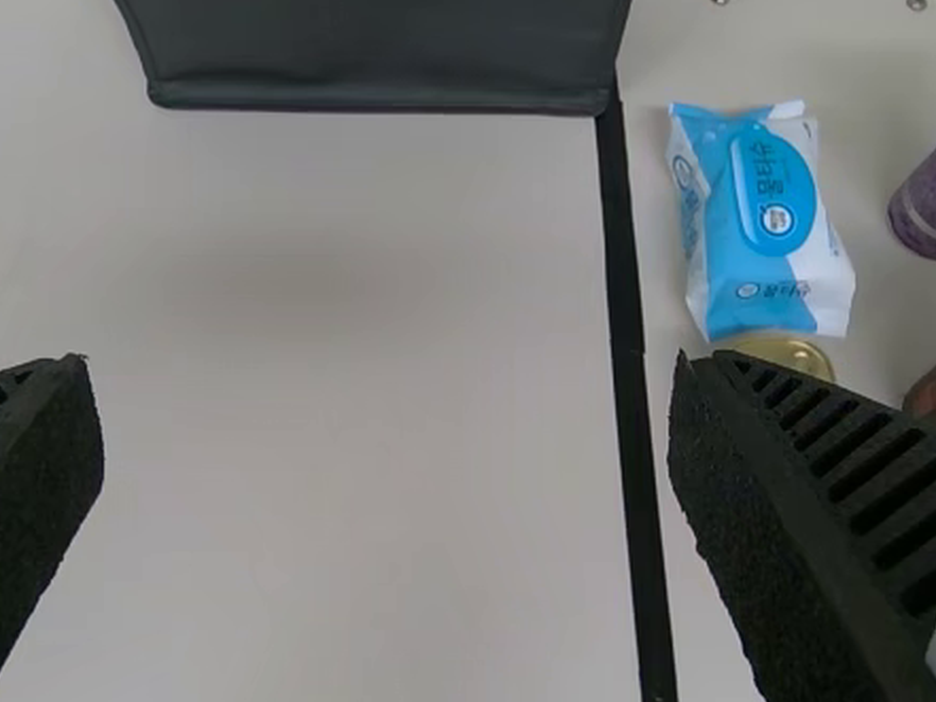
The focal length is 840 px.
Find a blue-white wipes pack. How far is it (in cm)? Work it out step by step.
Location: (771, 270)
Edge pixels: (682, 231), (825, 211)
Size in pixels = √((825 − 682)² + (231 − 211)²) = 144 px
True size ≈ 7.7 cm
Depth = focal length × true size ÷ size in pixels = 840 × 7.7 ÷ 144 = 44.9 cm
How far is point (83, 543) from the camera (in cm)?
42.3
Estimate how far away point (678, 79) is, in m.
0.559
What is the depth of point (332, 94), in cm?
53.2
